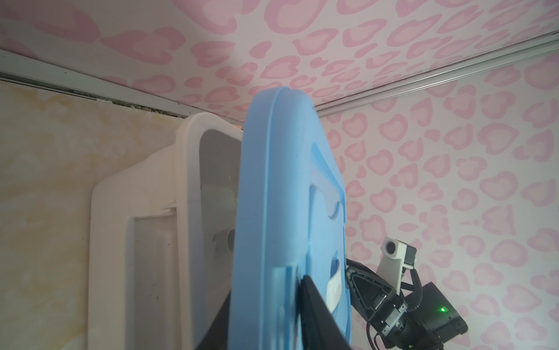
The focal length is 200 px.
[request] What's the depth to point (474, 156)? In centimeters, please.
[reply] 51.1 cm
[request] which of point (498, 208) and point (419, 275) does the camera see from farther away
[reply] point (419, 275)
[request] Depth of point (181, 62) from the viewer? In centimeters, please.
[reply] 26.9 cm
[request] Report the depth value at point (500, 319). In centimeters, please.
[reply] 52.7 cm
